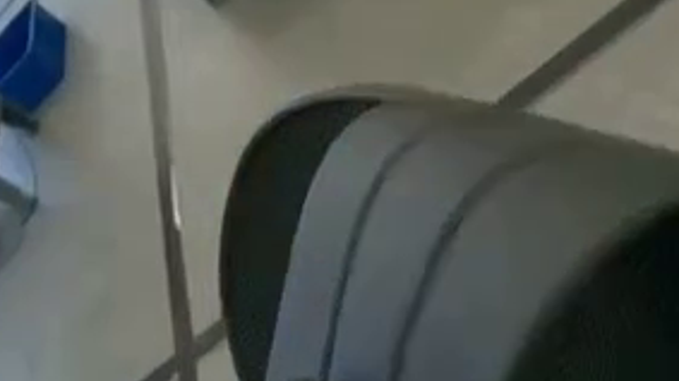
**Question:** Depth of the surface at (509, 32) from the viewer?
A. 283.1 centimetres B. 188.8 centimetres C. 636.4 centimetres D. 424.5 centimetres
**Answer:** B.

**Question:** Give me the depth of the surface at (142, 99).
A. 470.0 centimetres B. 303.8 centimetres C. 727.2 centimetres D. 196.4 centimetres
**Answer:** B.

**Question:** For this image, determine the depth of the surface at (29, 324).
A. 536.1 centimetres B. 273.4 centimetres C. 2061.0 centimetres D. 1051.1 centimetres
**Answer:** B.

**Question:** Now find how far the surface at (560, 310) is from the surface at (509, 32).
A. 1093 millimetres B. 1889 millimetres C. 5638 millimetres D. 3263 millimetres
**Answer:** B.

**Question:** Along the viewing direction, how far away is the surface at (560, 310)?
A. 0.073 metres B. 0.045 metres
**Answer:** A.

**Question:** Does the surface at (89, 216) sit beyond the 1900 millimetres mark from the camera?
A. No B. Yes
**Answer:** B.

